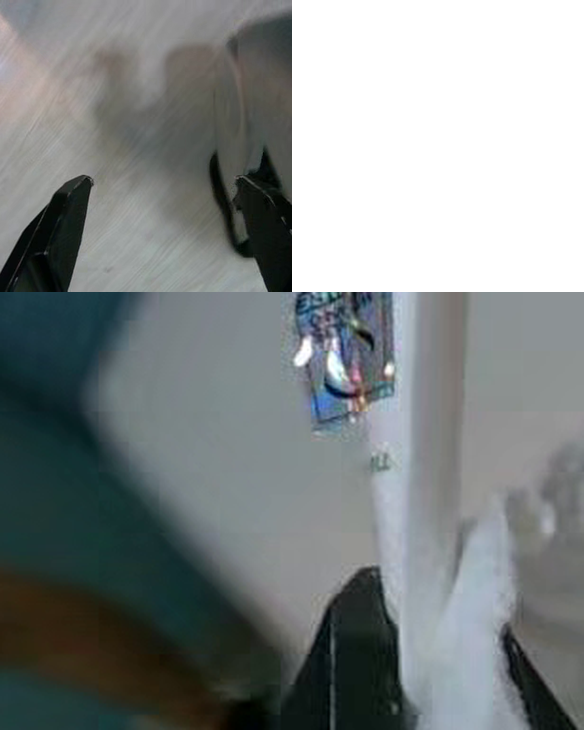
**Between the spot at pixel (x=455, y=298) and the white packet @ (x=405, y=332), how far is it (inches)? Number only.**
0.4

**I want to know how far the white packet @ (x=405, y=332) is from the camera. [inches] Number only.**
3.6

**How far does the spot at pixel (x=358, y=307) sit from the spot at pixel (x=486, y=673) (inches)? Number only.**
1.9

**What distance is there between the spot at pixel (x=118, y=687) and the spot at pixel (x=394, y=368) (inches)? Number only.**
35.0

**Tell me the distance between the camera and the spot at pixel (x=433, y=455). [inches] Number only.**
3.4

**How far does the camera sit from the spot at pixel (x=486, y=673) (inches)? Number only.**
2.9

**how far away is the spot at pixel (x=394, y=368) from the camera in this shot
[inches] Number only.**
3.6

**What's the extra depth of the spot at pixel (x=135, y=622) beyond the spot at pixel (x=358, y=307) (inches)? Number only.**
33.1

